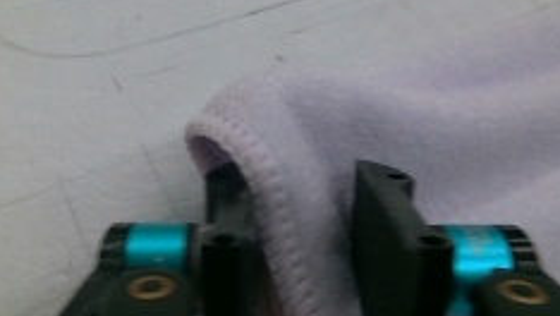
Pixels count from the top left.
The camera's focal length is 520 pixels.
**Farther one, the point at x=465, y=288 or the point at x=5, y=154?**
The point at x=5, y=154

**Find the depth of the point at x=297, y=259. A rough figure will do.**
9 centimeters

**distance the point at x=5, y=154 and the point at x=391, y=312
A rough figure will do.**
9 centimeters

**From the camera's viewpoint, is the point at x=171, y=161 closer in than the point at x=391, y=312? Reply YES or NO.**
NO

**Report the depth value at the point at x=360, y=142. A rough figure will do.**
11 centimeters

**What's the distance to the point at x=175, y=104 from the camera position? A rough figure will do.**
13 centimeters

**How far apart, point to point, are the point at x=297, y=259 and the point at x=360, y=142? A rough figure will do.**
3 centimeters

